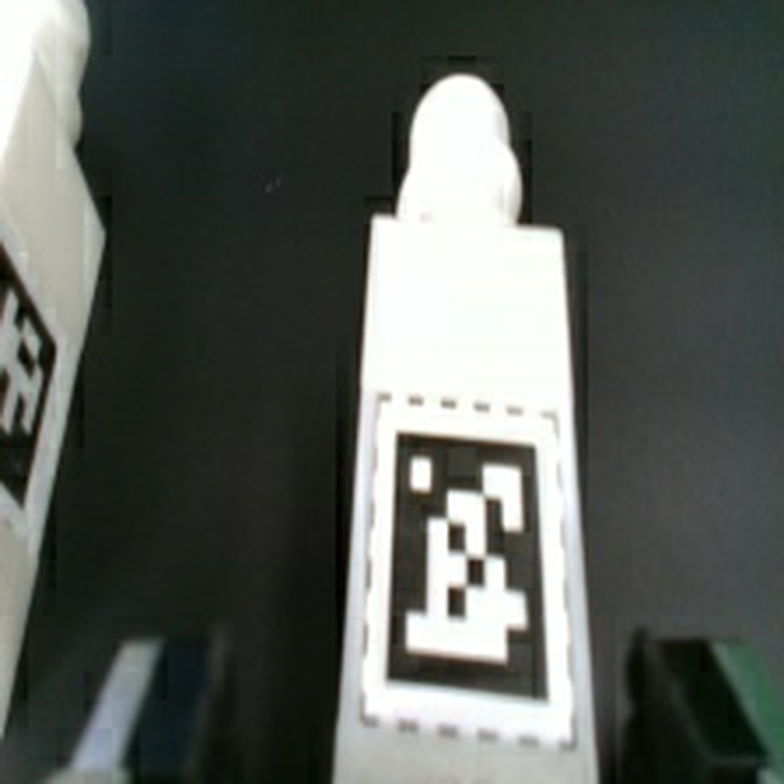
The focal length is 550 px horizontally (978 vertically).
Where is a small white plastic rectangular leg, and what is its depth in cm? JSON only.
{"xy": [463, 386], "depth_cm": 8.0}
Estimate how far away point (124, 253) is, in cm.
12.7
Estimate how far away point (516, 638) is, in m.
0.07
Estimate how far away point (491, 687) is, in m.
0.07
